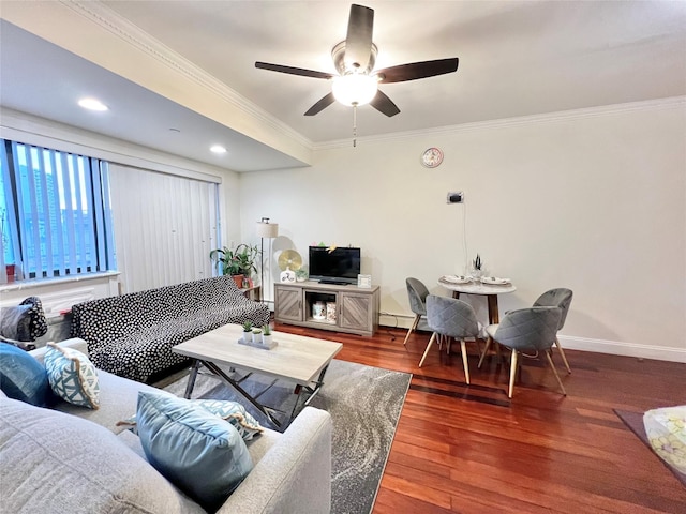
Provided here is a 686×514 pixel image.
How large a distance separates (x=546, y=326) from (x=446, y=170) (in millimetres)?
2103

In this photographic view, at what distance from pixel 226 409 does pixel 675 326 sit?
426 cm

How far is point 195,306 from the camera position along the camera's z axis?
3021mm

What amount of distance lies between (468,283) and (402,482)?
2.19 metres

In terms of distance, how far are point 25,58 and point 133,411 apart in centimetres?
208

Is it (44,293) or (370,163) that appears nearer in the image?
(44,293)

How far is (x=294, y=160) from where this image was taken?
3.78 meters

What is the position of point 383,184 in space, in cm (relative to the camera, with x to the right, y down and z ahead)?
(55, -99, 379)

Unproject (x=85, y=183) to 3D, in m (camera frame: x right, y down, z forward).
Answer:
(-2.66, -0.76, 2.85)

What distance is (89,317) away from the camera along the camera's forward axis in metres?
2.20

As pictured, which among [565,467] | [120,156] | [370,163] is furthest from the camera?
[370,163]

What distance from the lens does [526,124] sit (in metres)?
3.13

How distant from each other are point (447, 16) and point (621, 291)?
327 centimetres

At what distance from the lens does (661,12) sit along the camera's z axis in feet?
5.43

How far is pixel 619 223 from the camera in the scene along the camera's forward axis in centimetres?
294

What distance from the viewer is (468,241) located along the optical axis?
3445 mm

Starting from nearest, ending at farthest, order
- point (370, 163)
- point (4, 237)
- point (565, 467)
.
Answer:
point (565, 467) < point (4, 237) < point (370, 163)

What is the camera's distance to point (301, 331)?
3729 mm

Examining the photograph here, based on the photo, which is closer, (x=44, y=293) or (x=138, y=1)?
(x=138, y=1)

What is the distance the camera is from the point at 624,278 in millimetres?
2963

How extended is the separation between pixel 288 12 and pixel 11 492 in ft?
7.28

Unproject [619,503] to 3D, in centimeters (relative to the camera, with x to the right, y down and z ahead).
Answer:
(138, 124, 138)

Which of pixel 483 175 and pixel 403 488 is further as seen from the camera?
pixel 483 175
